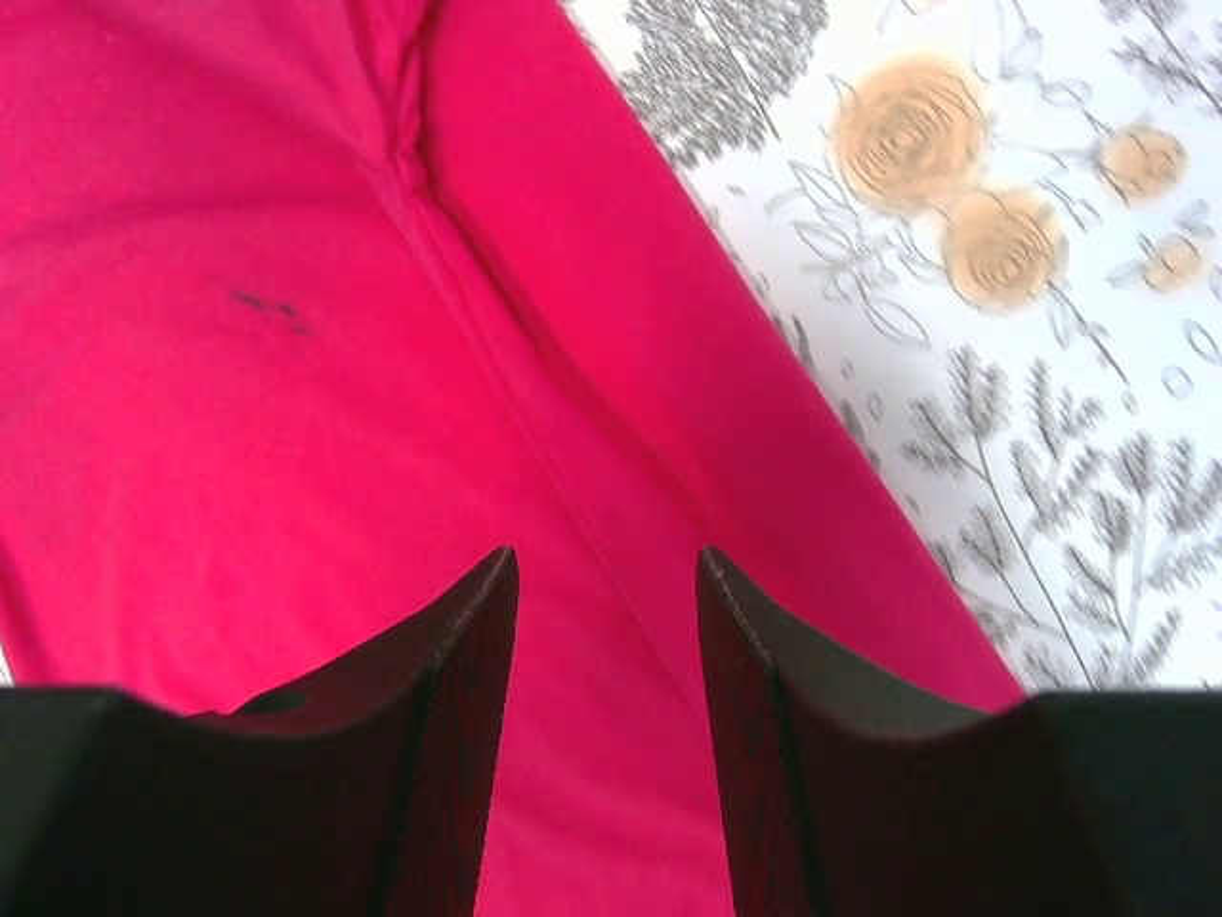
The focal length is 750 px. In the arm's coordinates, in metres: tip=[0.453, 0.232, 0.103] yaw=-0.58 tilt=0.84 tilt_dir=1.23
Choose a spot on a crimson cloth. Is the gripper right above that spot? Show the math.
Crimson cloth: pixel (371, 306)
Spot straight below the gripper: (676, 515)
Offset right in the image: about -0.104 m
Offset up in the image: about 0.067 m
Image right, in the arm's axes = (cos(yaw), sin(yaw)) = (cos(-0.58), sin(-0.58)) = (0.836, -0.548)
Image up, in the arm's axes = (-sin(yaw), cos(yaw)) = (0.548, 0.836)
Move = offset right * image right + offset up * image up = -0.104 * (0.836, -0.548) + 0.067 * (0.548, 0.836) = (-0.050, 0.113) m
Target = tip + move = (0.453, 0.232) + (-0.050, 0.113) = (0.403, 0.345) m
Length of the move = sqrt((-0.050)^2 + 0.113^2) = 0.124 m
Lined up (within 0.02 m)? 0.124 >= 0.02, so no
